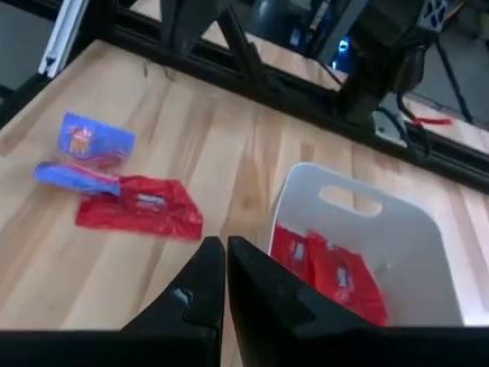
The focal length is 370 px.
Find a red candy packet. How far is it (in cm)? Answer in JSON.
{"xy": [153, 208], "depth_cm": 33.0}
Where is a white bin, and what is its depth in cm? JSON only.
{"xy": [395, 237], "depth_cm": 33.3}
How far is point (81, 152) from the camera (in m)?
0.34
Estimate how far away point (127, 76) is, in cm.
45.4
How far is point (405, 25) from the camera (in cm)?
38.2
